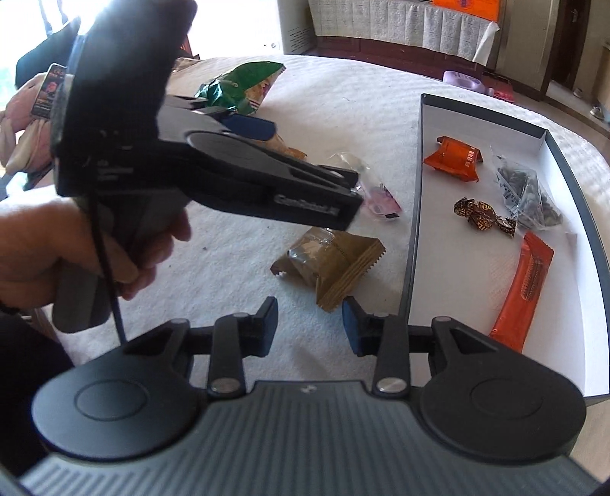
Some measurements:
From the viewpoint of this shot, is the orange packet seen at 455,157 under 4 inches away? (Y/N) N
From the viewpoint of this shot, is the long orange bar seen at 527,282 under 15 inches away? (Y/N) Y
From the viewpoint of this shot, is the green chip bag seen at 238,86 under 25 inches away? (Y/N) Y
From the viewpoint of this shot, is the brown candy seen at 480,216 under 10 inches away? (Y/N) Y
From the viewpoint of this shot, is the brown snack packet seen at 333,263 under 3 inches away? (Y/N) N
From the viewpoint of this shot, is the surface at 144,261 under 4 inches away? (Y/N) N
